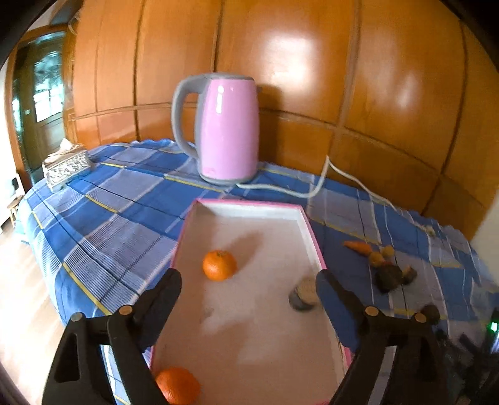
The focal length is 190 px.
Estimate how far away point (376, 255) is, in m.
0.269
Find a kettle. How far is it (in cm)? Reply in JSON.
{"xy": [226, 124], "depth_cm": 34.1}
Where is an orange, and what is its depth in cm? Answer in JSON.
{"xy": [219, 263], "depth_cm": 21.2}
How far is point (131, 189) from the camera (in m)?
0.384
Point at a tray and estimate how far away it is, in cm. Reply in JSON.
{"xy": [236, 332], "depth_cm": 17.6}
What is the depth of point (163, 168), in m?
0.472
